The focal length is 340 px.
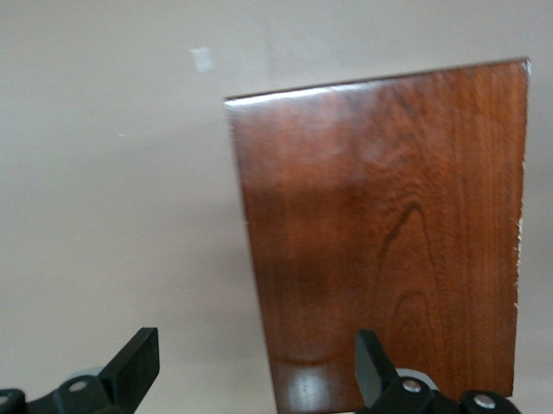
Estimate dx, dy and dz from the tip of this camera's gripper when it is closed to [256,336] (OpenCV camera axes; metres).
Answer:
(-0.030, 0.160, 0.425)

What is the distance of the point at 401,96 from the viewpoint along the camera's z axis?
0.935ft

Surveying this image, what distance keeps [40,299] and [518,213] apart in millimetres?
711

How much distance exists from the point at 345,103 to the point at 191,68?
28.6 centimetres

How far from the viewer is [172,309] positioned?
1.897 feet

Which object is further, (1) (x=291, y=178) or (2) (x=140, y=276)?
(2) (x=140, y=276)

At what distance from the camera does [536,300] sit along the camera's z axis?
0.56 meters

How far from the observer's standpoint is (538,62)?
1.517 feet

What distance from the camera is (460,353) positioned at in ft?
1.13

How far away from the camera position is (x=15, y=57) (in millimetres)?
478

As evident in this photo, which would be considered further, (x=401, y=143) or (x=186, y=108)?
(x=186, y=108)

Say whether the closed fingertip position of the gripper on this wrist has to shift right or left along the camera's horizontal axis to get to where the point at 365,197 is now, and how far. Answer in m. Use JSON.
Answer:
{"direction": "right", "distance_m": 0.090}

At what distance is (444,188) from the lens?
0.30 m

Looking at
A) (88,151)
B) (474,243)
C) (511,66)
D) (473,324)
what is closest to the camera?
(511,66)

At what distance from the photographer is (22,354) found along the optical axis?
0.61 meters

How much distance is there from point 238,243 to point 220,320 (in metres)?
0.15

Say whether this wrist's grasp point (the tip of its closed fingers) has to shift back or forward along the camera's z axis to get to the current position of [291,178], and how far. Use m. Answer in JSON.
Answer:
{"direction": "forward", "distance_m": 0.139}

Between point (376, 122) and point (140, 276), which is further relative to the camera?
point (140, 276)

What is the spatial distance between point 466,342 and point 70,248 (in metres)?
0.59

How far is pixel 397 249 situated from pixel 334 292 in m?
0.07

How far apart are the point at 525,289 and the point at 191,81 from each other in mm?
629

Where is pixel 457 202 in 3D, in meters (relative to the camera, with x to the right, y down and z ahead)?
(0.164, -0.008, 0.305)

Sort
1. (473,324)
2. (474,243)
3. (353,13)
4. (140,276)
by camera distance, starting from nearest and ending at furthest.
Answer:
(474,243) < (473,324) < (353,13) < (140,276)

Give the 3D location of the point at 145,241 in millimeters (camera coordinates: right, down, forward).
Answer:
(-219, 51, 548)

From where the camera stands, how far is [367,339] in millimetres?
139

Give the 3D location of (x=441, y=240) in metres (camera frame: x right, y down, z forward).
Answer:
(0.154, 0.028, 0.315)

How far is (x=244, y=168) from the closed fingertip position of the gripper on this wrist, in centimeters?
17.2
